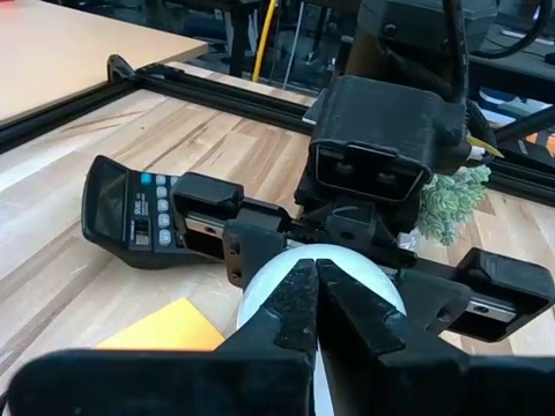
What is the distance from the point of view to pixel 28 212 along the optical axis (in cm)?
32.5

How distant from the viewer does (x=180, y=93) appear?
0.595 meters

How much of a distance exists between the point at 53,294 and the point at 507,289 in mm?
279

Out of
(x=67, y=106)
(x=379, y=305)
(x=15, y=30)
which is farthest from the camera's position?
(x=15, y=30)

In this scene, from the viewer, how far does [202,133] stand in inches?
19.86

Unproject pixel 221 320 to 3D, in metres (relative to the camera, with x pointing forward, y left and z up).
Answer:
(0.271, 0.041, -0.082)

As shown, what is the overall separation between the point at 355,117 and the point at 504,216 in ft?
1.323

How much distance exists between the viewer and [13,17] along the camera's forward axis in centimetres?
81.6

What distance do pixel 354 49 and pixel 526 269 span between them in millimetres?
133

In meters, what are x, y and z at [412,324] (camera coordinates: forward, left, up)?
(0.067, -0.024, -0.021)

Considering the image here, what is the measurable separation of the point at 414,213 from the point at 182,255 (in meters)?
0.182

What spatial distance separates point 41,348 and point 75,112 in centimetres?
35.2

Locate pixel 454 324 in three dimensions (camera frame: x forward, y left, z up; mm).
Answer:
(192, -91, -59)

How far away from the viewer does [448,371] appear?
38 millimetres

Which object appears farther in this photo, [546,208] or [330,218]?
[546,208]

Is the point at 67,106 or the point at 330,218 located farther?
the point at 67,106

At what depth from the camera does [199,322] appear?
262mm

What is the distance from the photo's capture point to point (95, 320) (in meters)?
0.251

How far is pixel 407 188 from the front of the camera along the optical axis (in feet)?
0.533

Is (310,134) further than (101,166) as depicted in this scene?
Yes

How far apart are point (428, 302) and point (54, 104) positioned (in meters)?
0.497

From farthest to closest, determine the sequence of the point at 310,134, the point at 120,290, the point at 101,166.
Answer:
the point at 310,134
the point at 101,166
the point at 120,290

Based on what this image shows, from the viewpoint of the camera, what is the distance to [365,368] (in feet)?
0.201
